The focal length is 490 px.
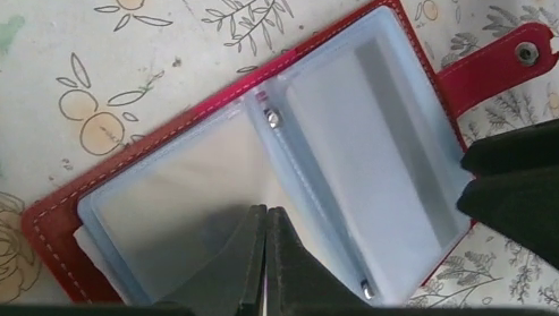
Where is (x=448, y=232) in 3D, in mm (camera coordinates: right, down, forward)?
(67, 29, 193)

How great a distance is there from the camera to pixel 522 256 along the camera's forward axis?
0.234 m

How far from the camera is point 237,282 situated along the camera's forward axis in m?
0.088

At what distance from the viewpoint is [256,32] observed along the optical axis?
0.166 metres

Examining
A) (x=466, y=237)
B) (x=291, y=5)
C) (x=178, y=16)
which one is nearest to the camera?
(x=178, y=16)

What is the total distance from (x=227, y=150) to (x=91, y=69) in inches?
1.77

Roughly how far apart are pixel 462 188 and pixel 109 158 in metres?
0.138

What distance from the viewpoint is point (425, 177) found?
188mm

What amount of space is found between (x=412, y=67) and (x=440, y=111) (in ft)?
0.073

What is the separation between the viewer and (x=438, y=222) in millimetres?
190

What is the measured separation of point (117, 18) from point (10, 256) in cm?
7.1

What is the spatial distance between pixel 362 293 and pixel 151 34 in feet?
0.365

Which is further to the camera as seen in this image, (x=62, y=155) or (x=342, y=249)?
(x=342, y=249)

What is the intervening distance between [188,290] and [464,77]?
0.167m

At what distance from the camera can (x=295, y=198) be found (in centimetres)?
16.0

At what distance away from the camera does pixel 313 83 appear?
16.4 centimetres

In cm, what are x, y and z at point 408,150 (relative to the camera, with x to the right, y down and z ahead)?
(4.9, -0.3, 18.4)

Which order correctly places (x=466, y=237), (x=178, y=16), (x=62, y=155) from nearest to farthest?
(x=62, y=155) < (x=178, y=16) < (x=466, y=237)

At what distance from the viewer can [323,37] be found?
174 mm

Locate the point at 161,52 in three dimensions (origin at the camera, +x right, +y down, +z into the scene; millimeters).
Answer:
(-36, -32, 148)

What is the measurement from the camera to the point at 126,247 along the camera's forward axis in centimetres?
12.9

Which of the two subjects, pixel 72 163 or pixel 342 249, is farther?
pixel 342 249
